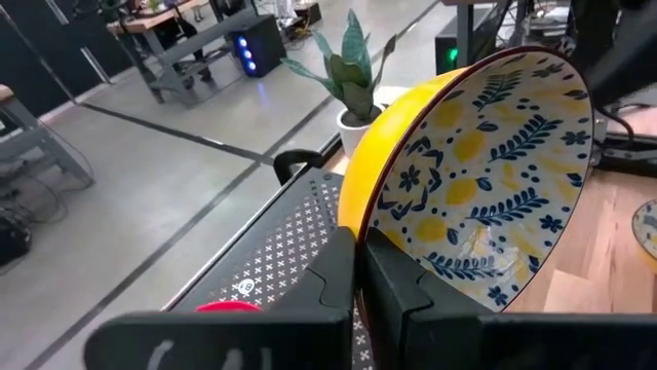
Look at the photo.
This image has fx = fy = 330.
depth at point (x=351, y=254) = 8.4 cm
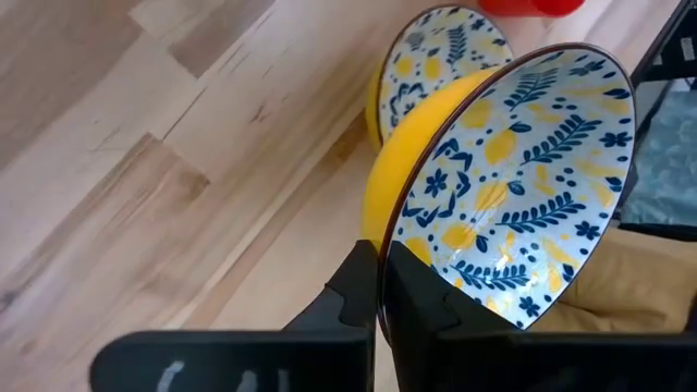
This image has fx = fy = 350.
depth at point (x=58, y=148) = 17.8 cm
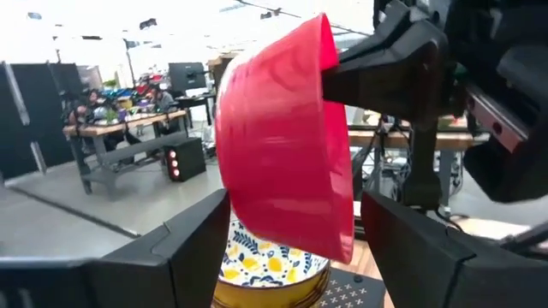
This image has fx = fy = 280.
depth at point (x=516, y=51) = 11.9 cm
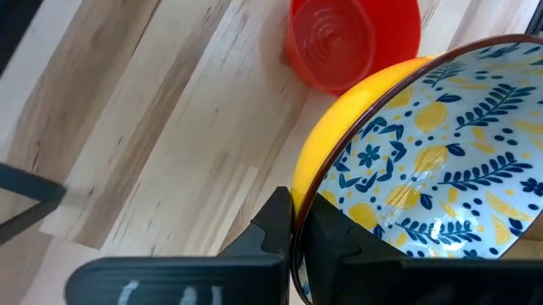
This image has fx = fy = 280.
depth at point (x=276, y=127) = 25.2 cm
